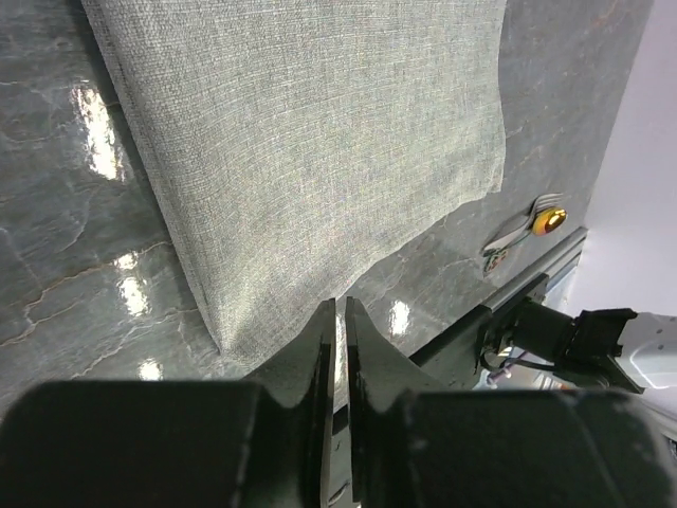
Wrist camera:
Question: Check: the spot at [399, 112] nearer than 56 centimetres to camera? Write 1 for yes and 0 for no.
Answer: 1

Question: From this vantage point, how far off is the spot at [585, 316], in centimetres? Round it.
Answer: 48 centimetres.

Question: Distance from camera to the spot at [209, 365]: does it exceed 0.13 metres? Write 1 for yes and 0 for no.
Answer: 1

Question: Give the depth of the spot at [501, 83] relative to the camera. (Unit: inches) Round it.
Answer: 12 inches.

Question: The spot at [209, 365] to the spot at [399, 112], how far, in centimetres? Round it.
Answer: 17 centimetres.

